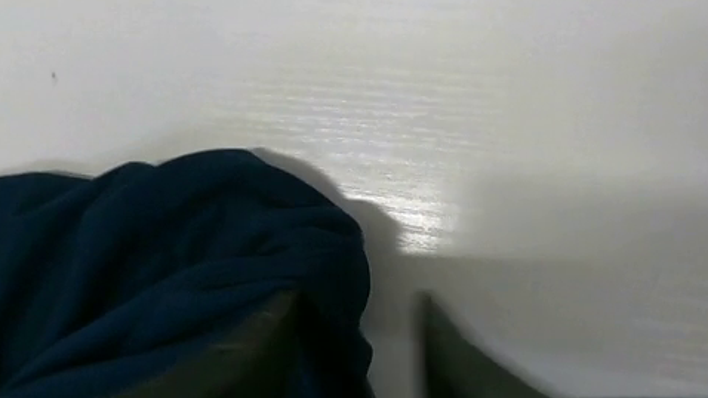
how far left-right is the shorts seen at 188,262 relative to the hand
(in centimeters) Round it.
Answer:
That's 5 cm left.
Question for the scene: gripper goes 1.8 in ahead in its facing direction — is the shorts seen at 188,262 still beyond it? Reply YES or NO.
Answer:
NO
